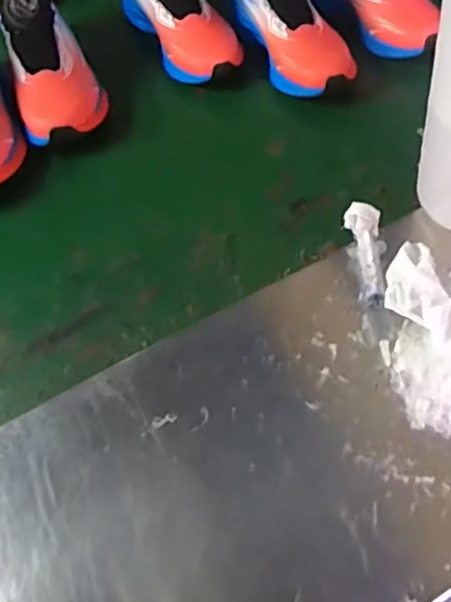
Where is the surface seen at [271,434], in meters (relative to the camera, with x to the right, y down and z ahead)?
(0.033, 0.087, 0.452)

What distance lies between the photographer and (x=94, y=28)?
778 millimetres

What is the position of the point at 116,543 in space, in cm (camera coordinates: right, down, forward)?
(-6.6, 14.8, 43.6)

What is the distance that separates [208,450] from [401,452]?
0.129 meters

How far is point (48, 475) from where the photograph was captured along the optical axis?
0.460m

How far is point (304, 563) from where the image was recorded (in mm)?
412

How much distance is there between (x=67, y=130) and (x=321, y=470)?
0.416 meters

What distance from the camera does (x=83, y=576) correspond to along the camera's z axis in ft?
1.408

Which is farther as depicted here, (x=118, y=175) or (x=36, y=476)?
(x=118, y=175)

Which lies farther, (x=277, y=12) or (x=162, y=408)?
(x=277, y=12)

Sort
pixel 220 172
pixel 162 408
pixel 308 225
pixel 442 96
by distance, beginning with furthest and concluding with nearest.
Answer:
1. pixel 220 172
2. pixel 308 225
3. pixel 162 408
4. pixel 442 96

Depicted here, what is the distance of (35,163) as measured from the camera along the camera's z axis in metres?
0.646

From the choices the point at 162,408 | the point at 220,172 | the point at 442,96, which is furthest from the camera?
the point at 220,172

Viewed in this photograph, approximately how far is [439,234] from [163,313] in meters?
0.243

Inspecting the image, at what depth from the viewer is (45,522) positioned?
17.52 inches

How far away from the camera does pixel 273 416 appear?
45.7 cm

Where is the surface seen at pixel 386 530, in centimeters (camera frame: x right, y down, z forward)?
(10.0, 13.8, 41.2)

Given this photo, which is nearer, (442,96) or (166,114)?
(442,96)

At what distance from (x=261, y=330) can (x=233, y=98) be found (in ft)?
1.022

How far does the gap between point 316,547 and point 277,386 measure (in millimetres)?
105

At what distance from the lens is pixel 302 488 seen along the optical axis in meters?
0.432

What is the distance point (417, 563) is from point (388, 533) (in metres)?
0.022

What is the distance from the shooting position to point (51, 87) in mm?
643
